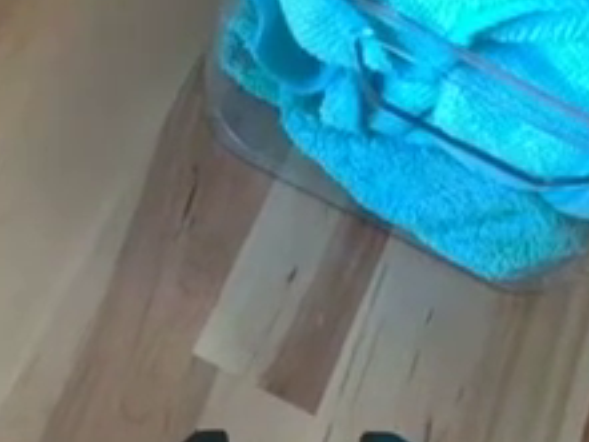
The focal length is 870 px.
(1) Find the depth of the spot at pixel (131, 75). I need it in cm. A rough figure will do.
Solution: 30cm.
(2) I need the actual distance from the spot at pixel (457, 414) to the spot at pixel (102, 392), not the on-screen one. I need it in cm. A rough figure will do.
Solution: Roughly 12cm.
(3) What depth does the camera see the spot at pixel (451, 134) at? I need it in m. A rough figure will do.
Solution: It's about 0.25m away.
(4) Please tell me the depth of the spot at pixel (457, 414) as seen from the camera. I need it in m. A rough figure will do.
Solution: It's 0.28m away.
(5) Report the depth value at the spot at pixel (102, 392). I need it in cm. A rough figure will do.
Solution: The spot at pixel (102, 392) sits about 25cm away.
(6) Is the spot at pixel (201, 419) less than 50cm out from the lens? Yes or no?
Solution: Yes.
